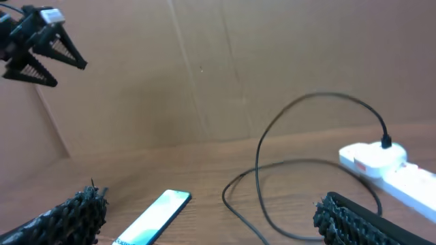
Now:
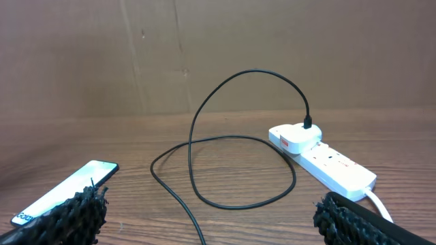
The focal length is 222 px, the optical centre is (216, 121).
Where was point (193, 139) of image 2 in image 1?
[258, 165]
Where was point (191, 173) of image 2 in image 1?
[261, 202]
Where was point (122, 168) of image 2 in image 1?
[194, 197]
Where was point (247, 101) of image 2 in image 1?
[309, 121]
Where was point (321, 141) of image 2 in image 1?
[408, 161]
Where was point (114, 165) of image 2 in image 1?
[187, 194]
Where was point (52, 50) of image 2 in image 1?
[128, 93]
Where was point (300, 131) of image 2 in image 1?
[379, 152]
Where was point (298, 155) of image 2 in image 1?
[380, 179]
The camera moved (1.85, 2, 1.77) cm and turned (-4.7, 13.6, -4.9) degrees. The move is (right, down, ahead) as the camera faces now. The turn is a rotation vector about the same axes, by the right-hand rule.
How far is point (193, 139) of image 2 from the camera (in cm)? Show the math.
In image 1: (258, 165)
Lens distortion: small
Without the rotation = (258, 165) rotated by (4.7, -13.6, 4.9) degrees = (202, 147)
Parallax in x = 202 - 193 = 9 px, too small to triangulate
Depth by eye ≈ 51.2 cm
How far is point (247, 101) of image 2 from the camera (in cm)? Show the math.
In image 1: (309, 121)
Lens distortion: small
Without the rotation = (309, 121) rotated by (4.7, -13.6, 4.9) degrees = (252, 109)
Parallax in y = 109 - 101 = 8 px, too small to triangulate
Depth by eye ≈ 61.9 cm
